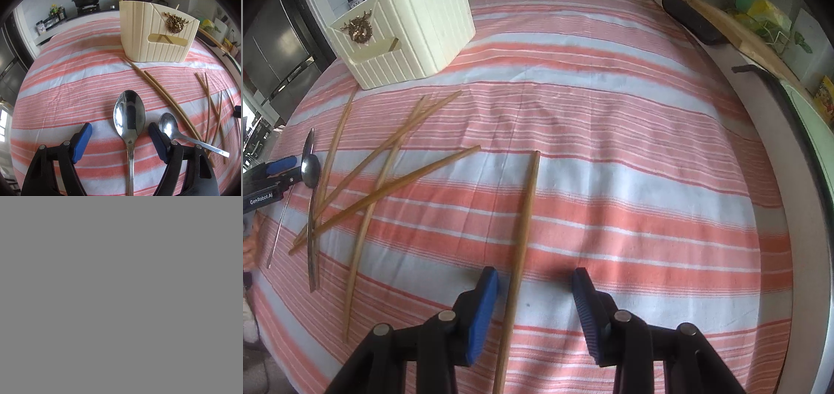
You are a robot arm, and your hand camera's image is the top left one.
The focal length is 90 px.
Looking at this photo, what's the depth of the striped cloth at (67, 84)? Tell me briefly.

The camera sees the striped cloth at (67, 84) at a depth of 15.7 cm.

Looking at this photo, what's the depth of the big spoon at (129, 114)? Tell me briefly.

The camera sees the big spoon at (129, 114) at a depth of 11.1 cm.

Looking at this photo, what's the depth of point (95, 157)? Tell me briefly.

The camera sees point (95, 157) at a depth of 9.9 cm.

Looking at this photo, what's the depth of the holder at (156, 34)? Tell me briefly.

The camera sees the holder at (156, 34) at a depth of 12.4 cm.

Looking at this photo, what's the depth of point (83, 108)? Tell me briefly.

The camera sees point (83, 108) at a depth of 13.3 cm.

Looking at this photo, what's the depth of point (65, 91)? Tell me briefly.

The camera sees point (65, 91) at a depth of 15.0 cm.

